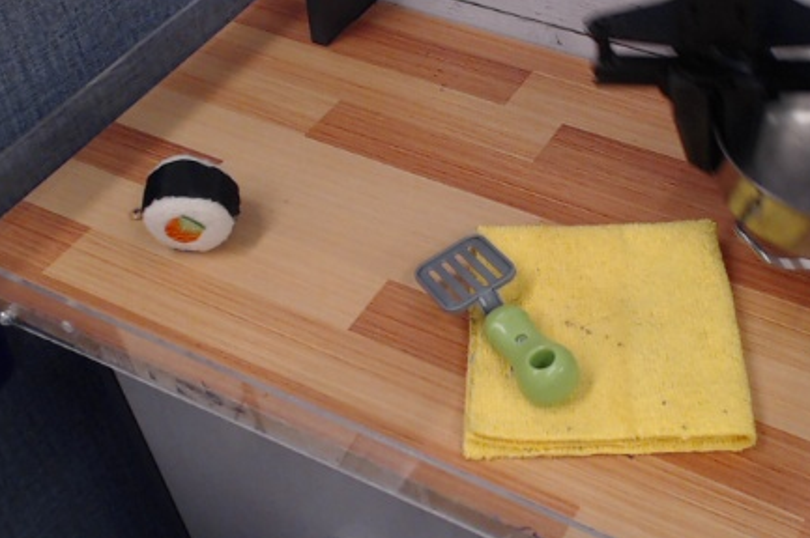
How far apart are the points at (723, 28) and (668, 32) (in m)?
0.023
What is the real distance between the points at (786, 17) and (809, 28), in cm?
1.1
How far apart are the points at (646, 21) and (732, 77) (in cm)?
3.9
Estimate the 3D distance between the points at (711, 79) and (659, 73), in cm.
2.0
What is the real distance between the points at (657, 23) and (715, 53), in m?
0.027
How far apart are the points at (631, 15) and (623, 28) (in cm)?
0.8
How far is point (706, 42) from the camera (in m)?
0.412
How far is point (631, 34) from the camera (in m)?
0.423
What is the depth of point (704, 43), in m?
0.413
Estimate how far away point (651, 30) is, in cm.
42.3
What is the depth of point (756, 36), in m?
0.406
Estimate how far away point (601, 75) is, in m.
0.444
